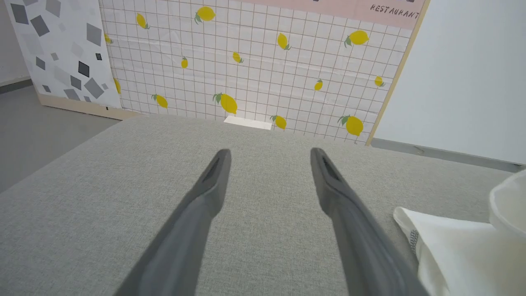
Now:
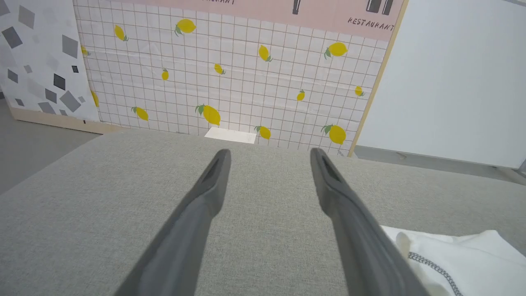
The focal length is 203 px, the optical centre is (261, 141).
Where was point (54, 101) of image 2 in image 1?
[79, 88]
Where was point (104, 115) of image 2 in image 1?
[126, 102]
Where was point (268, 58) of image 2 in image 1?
[287, 46]
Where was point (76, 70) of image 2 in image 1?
[100, 58]
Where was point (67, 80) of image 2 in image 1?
[91, 68]
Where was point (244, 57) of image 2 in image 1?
[263, 45]
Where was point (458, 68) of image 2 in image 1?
[485, 60]
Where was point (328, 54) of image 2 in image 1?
[348, 42]
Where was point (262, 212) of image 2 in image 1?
[284, 192]
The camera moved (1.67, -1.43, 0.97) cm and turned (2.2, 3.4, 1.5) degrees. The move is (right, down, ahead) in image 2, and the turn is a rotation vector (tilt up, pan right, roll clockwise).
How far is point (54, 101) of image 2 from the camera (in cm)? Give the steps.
Same point in image 1: (79, 88)
Lens distortion: too large to triangulate
Estimated depth ≈ 98.4 cm
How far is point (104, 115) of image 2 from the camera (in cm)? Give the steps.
Same point in image 1: (126, 102)
Lens distortion: small
Without the rotation = (126, 102) rotated by (-2.2, -3.4, -1.5) degrees = (108, 112)
Shift in x = 108 − 104 = 4 px, too small to triangulate
Estimated depth ≈ 100.8 cm
